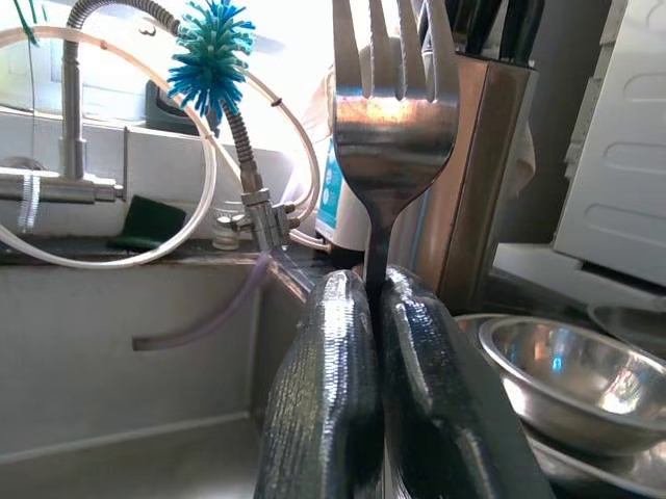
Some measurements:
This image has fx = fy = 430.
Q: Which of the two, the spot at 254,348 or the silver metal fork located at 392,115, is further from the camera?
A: spot at 254,348
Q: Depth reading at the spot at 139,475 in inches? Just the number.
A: 17.8
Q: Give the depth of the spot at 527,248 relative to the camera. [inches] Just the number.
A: 25.6
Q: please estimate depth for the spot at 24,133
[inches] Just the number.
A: 16.7
